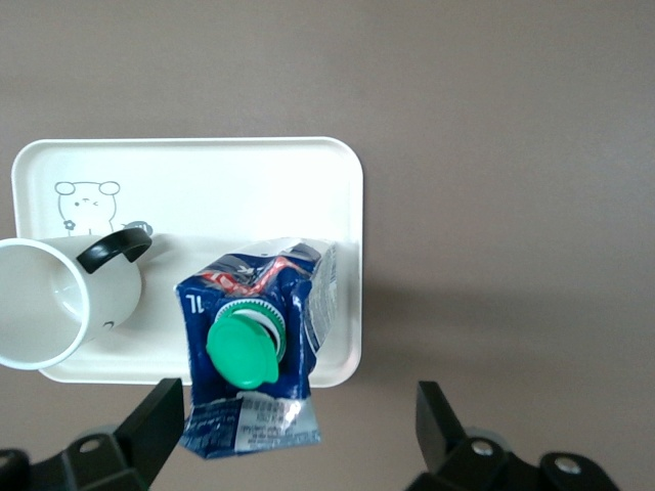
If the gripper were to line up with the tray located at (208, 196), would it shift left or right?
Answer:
left
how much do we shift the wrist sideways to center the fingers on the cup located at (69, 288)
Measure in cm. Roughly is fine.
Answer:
left 22 centimeters
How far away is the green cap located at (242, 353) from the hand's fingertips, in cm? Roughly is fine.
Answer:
3 centimeters
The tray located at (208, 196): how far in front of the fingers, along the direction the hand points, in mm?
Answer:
198 millimeters
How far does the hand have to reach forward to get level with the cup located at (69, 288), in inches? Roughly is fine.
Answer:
7 inches
